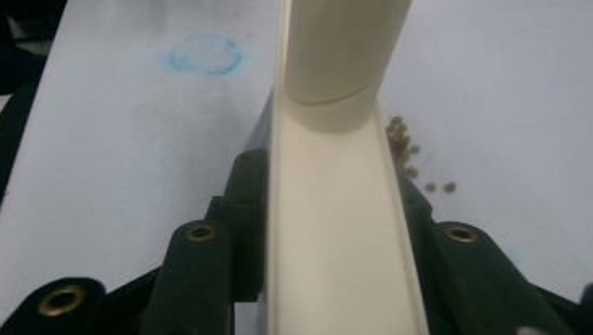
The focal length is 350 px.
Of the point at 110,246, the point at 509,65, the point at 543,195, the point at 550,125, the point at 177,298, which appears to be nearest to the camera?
the point at 177,298

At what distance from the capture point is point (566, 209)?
0.179 m

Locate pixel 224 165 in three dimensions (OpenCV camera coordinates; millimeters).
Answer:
(-38, -1, 182)

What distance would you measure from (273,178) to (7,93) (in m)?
0.360

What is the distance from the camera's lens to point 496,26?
0.902ft

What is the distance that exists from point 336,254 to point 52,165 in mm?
171

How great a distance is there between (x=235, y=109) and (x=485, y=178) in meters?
0.142

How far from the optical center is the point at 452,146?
200 mm

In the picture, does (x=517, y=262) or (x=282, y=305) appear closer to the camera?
(x=282, y=305)

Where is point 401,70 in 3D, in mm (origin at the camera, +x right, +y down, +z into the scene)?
(69, -65, 237)

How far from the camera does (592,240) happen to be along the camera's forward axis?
0.170m

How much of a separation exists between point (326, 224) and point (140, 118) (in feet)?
0.525

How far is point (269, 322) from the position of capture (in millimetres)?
66

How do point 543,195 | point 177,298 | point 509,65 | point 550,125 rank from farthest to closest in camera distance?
1. point 509,65
2. point 550,125
3. point 543,195
4. point 177,298

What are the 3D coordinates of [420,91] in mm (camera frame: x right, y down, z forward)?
(78, -48, 226)

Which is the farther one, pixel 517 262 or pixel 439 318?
pixel 517 262

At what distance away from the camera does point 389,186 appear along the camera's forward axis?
83mm

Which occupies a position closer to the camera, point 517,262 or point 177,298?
point 177,298

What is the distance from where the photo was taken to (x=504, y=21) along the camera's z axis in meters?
0.279

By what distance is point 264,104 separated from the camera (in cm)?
20.9

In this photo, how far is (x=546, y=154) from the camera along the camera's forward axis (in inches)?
7.87

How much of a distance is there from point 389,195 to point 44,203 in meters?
0.166

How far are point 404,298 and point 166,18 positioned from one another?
264mm
